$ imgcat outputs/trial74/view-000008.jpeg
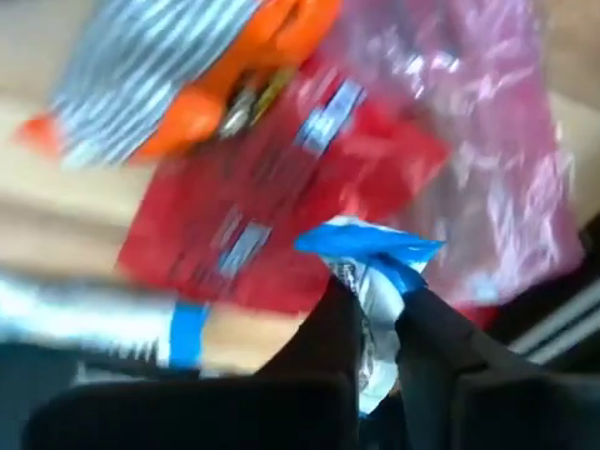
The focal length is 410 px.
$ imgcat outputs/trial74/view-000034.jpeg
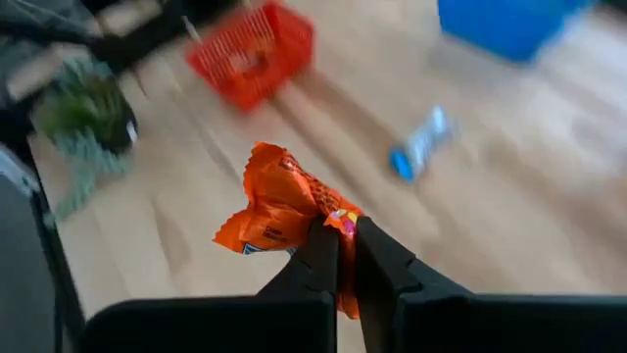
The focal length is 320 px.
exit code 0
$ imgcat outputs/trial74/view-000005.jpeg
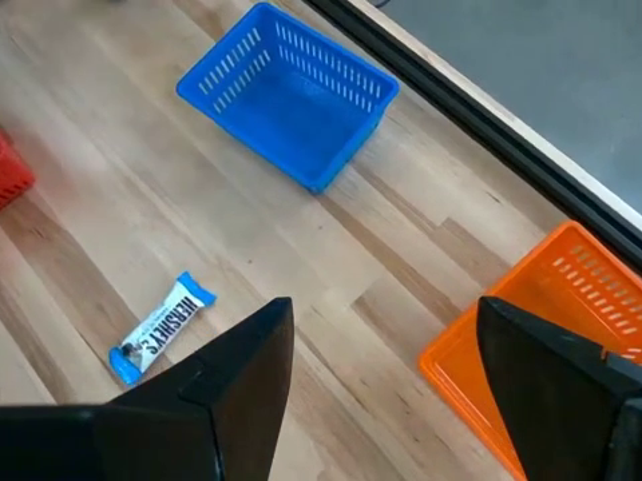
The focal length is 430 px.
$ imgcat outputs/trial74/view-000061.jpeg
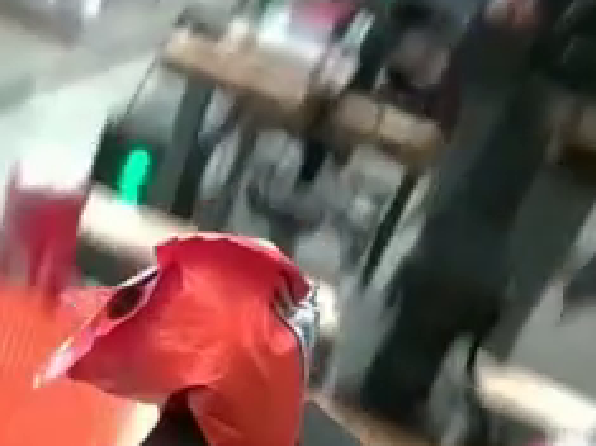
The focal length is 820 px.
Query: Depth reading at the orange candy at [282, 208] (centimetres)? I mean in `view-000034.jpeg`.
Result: 10.6 cm.
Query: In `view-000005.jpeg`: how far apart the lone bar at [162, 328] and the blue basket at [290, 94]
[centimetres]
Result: 23.8 cm.
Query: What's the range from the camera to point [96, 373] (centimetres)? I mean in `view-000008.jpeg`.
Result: 20.2 cm.
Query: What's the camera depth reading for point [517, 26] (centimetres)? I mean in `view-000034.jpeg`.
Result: 35.7 cm.
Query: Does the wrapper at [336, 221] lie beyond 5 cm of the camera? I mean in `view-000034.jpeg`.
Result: Yep.
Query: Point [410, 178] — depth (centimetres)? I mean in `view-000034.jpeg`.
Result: 35.3 cm.
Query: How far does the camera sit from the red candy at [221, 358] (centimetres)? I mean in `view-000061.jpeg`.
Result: 9.2 cm.
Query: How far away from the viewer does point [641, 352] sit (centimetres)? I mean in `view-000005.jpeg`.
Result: 29.9 cm.
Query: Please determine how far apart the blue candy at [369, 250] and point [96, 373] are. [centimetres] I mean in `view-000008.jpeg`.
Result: 16.6 cm.
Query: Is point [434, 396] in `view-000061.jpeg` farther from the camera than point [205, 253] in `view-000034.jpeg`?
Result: Yep.
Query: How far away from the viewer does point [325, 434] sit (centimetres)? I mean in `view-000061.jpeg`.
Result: 9.2 cm.
